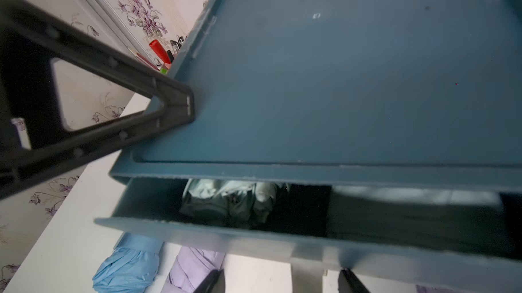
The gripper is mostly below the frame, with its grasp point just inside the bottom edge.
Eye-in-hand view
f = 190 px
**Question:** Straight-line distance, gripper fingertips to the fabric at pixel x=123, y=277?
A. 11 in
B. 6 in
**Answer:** A

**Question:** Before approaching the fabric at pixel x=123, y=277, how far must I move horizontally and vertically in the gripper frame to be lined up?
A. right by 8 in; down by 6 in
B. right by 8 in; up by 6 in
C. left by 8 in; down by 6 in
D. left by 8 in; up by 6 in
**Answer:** C

